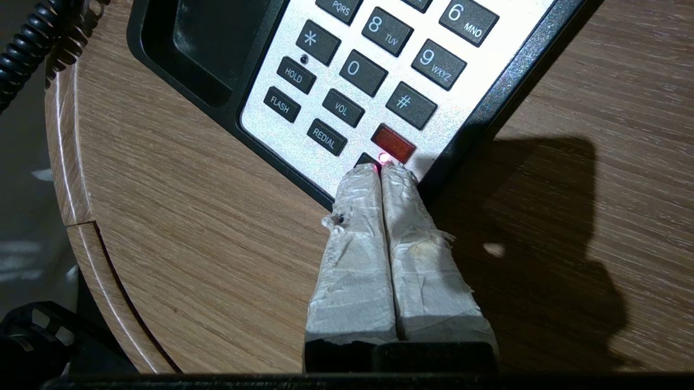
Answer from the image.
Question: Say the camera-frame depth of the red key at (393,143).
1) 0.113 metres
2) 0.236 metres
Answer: 1)

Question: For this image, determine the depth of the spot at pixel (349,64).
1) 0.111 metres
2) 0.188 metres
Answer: 1)

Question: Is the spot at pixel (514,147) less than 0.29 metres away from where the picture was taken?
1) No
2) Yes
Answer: 2)

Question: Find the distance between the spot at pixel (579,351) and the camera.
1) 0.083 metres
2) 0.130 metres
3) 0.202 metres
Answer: 2)

